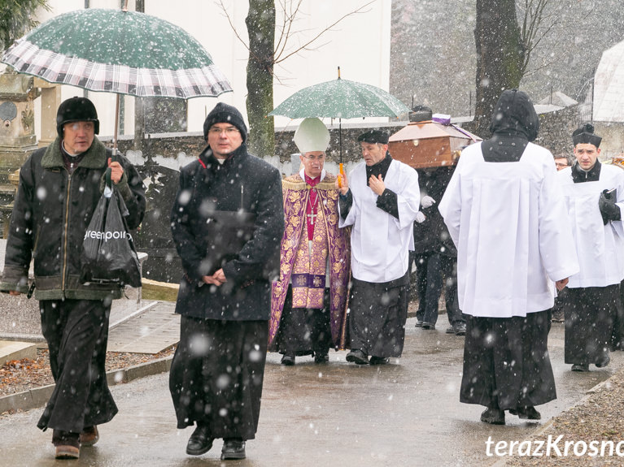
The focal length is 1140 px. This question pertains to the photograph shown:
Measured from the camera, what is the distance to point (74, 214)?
627 cm

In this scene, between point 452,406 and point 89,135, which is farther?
point 452,406

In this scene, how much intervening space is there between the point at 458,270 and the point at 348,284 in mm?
2368

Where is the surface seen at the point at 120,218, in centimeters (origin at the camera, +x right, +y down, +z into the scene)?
(-105, -8, 621)

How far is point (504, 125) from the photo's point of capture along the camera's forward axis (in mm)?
7622

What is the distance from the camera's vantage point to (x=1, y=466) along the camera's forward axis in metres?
5.93

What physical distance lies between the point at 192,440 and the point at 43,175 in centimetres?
168

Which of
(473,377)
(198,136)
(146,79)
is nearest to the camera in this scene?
(146,79)

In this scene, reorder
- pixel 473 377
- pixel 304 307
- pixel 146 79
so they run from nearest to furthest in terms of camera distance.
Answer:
pixel 146 79, pixel 473 377, pixel 304 307

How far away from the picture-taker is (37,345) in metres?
10.1

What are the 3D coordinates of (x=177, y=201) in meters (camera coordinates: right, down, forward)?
(-0.76, -0.18, 6.46)

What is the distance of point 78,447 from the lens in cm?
609

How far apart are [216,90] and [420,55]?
2181 inches

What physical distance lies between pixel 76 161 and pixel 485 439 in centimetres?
290

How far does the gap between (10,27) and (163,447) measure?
1650 cm

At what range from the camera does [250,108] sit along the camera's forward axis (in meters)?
15.6

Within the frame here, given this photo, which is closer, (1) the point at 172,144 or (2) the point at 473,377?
(2) the point at 473,377

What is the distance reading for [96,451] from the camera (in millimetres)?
6300

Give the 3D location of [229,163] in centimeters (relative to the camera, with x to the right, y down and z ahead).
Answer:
(-47, -40, 644)

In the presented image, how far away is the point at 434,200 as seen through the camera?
1252 centimetres

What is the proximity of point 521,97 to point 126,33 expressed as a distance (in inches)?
108

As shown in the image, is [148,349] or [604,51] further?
[604,51]

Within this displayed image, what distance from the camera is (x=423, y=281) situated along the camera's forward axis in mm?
12985
